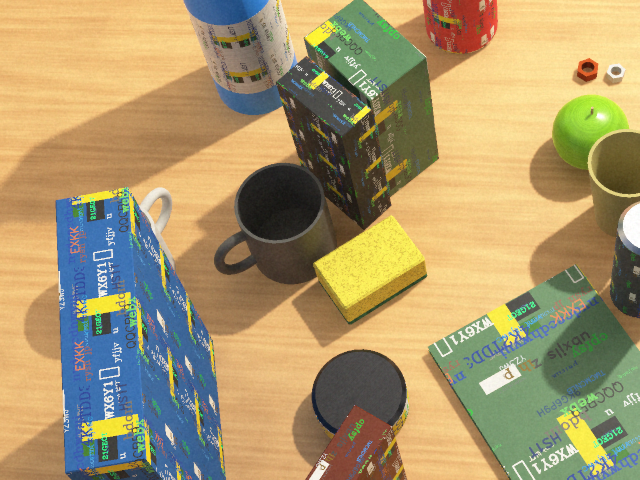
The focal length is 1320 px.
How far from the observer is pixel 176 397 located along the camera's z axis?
102.6 centimetres

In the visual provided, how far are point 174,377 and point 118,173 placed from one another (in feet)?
1.225

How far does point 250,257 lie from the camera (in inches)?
49.39

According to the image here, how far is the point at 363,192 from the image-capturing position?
1224mm

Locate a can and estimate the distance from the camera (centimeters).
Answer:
(361, 388), 116.9 centimeters

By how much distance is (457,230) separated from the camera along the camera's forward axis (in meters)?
1.266

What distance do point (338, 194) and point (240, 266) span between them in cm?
11.6

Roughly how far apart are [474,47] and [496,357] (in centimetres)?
33.8

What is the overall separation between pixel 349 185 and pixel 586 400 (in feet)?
0.936

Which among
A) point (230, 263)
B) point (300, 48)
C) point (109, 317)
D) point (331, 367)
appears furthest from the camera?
point (300, 48)

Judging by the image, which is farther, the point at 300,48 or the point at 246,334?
the point at 300,48

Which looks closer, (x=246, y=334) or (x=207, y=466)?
(x=207, y=466)

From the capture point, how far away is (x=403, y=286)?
48.59 inches

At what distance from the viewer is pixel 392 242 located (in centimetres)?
122.6

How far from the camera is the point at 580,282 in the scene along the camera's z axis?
3.977 ft

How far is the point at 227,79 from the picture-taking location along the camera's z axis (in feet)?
4.290

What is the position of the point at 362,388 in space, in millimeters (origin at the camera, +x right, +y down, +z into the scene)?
(38, 131, 1169)

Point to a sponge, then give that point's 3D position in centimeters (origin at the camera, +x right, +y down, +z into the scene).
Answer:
[370,269], at (4.6, 2.7, 121.6)

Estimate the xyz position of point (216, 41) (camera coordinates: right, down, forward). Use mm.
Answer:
(-98, -187, 1249)
